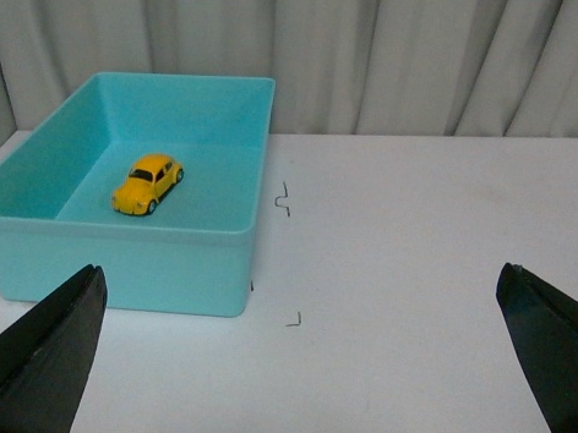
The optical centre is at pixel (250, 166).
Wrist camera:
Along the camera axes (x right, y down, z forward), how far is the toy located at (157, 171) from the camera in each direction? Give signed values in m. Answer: (-0.100, 0.006, 0.524)
